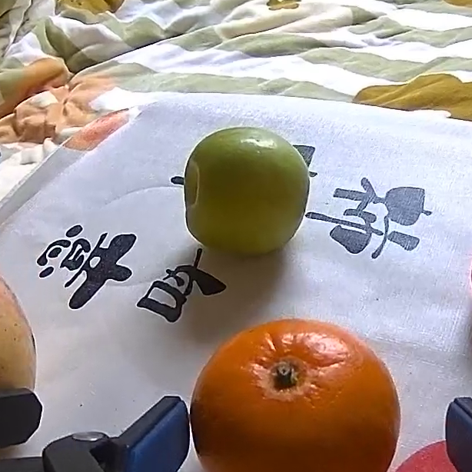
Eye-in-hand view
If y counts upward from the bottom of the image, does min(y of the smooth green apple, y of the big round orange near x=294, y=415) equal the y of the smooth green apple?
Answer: No.
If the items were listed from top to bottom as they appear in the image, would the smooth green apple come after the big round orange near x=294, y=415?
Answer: No.
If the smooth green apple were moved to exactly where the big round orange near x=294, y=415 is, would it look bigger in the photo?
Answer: Yes.
